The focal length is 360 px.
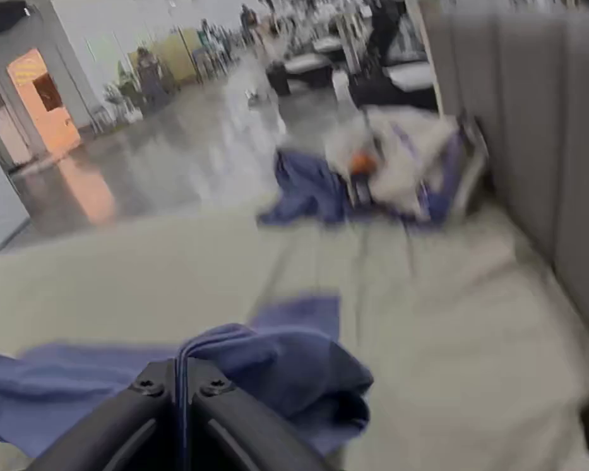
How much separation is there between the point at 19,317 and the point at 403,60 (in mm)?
2573

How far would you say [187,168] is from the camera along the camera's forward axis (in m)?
2.818

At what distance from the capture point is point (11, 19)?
4.538 m

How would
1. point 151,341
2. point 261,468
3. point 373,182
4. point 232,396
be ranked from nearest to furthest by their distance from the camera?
point 261,468 → point 232,396 → point 151,341 → point 373,182

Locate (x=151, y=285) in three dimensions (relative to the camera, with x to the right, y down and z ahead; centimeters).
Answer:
(-29.4, 10.7, 70.2)

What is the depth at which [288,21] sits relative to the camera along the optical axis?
343.7 centimetres

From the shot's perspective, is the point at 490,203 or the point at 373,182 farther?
the point at 373,182

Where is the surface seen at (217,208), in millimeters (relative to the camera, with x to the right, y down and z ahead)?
(-203, -73, 939)

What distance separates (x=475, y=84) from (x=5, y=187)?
11.664ft

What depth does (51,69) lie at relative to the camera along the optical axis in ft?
17.398

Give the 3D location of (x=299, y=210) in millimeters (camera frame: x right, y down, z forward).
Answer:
(12, -53, 784)

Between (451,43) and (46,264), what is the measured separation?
119.7cm

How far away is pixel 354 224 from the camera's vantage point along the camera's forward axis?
2.341ft

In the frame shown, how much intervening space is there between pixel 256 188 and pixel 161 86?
5230 millimetres

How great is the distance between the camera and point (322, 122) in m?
2.807

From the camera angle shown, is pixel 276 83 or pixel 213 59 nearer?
pixel 276 83

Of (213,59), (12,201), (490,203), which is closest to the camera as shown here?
(490,203)

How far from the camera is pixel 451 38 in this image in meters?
0.606

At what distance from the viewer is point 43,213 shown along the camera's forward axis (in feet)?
9.764

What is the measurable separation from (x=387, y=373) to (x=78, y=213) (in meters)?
2.974

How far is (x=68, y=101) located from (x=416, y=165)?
7.096 metres

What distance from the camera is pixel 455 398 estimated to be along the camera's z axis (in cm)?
37.1

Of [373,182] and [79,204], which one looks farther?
[79,204]
